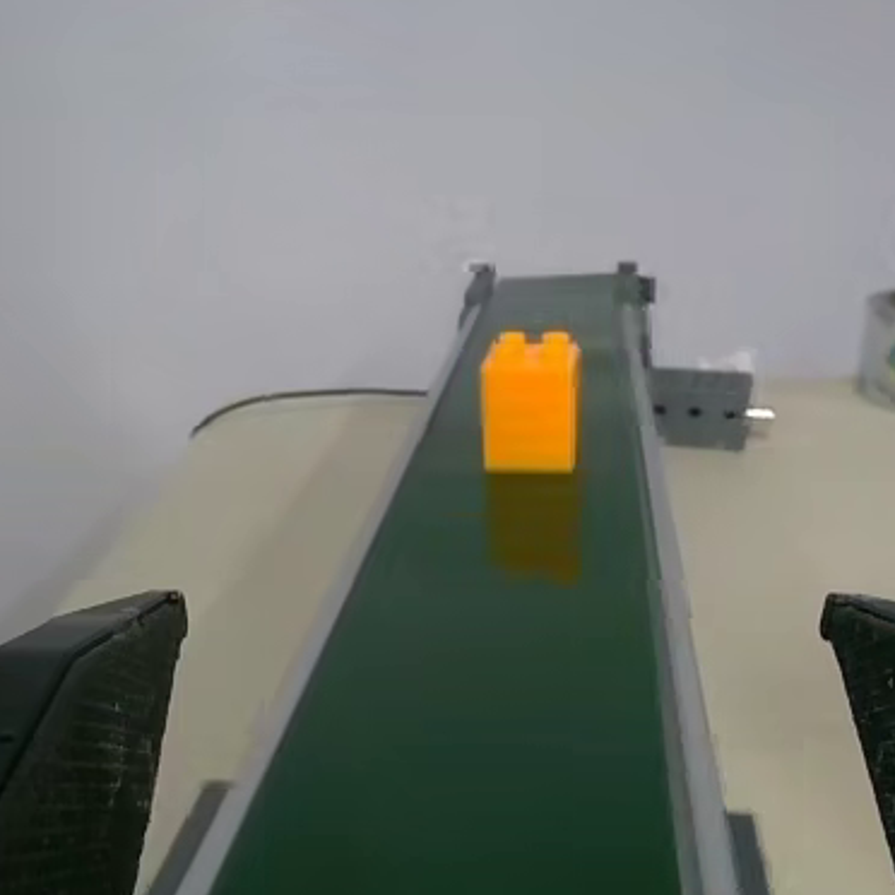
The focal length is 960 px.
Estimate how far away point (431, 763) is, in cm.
18.3
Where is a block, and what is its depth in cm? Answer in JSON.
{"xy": [528, 374], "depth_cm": 28.5}
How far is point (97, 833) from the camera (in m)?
0.08
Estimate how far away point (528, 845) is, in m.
0.16
